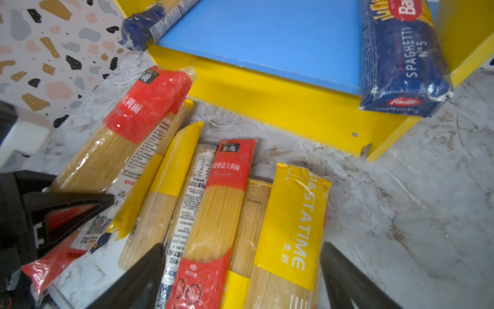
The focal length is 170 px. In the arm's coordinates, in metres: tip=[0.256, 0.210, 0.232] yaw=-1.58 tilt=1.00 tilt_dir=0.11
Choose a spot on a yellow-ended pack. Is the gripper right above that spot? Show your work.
Yellow-ended pack: at (283, 282)
Where the gripper would land: (263, 256)
Offset right in the image ~ 0.024 m
Offset up in the image ~ -0.027 m
Image right, in the arm's axes = (cos(yaw), sin(yaw)) = (cos(-1.58), sin(-1.58)) = (-0.009, -1.000)
Image up, in the arm's axes = (-sin(yaw), cos(yaw)) = (1.000, -0.009)
Move = offset right * image right + offset up * image up = 0.024 * (-0.009, -1.000) + (-0.027) * (1.000, -0.009) = (-0.027, -0.024) m
Target = tip + move = (0.256, 0.210) + (-0.027, -0.024) = (0.229, 0.186) m
Distance to move = sqrt((-0.027)**2 + (-0.024)**2) = 0.036 m
Lined up (within 0.02 m)? 0.036 >= 0.02, so no
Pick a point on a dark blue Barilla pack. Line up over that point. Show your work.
Dark blue Barilla pack: at (405, 79)
Where the gripper would land: (263, 256)
Offset right in the image ~ 0.154 m
Offset up in the image ~ 0.134 m
Image right, in the arm's axes = (cos(yaw), sin(yaw)) = (cos(-1.58), sin(-1.58)) = (-0.009, -1.000)
Image up, in the arm's axes = (-sin(yaw), cos(yaw)) = (1.000, -0.009)
Move = offset right * image right + offset up * image up = 0.154 * (-0.009, -1.000) + 0.134 * (1.000, -0.009) = (0.133, -0.155) m
Target = tip + move = (0.256, 0.210) + (0.133, -0.155) = (0.389, 0.055) m
Distance to move = sqrt(0.133**2 + (-0.155)**2) = 0.204 m
Lined up before the move (within 0.02 m)? 0.204 >= 0.02, so no
